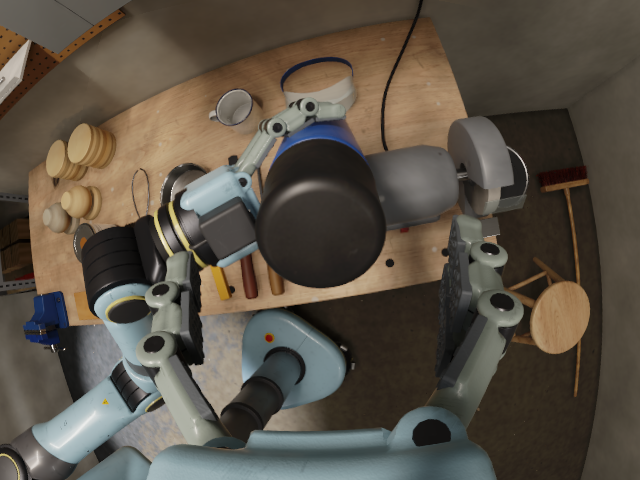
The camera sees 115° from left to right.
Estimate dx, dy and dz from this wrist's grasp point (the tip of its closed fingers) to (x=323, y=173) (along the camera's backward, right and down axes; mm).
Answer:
(-1, 1, -41)

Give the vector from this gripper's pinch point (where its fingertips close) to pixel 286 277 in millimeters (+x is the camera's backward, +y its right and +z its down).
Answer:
(-26, -18, 10)

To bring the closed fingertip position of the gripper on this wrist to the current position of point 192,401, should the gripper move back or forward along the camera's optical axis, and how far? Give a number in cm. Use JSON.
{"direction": "back", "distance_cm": 7.2}

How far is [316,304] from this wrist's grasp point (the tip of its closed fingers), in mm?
1460

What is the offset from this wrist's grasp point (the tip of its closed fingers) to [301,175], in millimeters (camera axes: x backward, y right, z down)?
(-2, -9, -40)

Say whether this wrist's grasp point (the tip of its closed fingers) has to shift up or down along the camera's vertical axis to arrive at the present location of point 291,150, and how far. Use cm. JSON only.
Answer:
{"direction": "up", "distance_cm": 6.5}

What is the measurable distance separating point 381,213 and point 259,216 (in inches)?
2.38

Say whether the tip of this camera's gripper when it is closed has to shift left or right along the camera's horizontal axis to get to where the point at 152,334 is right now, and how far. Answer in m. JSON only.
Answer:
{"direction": "left", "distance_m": 0.057}

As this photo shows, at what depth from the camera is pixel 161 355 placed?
86 mm

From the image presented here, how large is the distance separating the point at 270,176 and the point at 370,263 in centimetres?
7.7

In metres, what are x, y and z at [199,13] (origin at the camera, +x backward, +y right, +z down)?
(-0.498, -0.244, -0.459)

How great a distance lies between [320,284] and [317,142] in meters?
0.086

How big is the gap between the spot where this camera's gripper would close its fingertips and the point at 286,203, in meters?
0.032

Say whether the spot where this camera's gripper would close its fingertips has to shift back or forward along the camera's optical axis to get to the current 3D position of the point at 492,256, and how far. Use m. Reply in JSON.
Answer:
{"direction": "back", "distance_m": 0.044}

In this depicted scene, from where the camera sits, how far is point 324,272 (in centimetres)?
16.9

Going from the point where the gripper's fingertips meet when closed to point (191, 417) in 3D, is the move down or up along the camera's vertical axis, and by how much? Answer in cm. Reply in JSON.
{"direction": "down", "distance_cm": 3.6}

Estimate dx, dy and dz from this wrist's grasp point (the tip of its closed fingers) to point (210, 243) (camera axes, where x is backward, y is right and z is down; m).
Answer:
(-0.066, -0.076, -0.008)

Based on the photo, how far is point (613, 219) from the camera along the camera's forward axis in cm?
112.3

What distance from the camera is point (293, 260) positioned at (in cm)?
16.5

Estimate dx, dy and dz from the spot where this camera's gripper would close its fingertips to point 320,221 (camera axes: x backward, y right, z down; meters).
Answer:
(-0.008, 0.000, -0.019)
